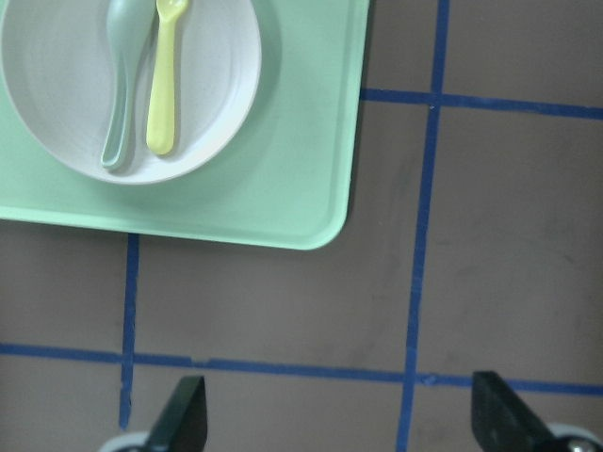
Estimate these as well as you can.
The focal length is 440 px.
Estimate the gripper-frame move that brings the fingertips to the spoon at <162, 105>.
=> 126 mm left; 135 mm up; 202 mm forward
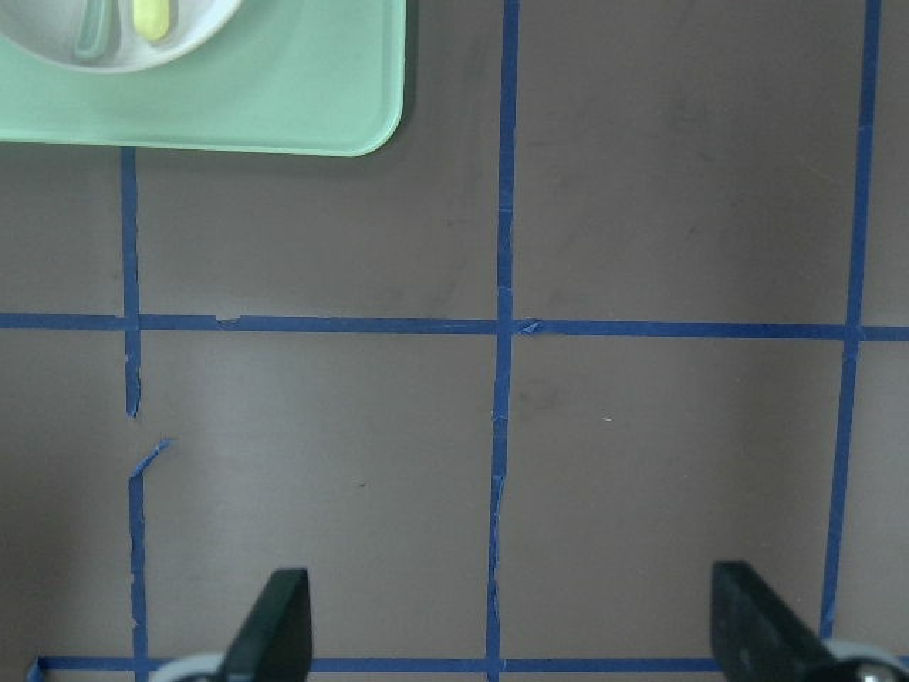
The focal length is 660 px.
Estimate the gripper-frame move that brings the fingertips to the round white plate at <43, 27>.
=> 272 mm left; 227 mm up; 268 mm forward
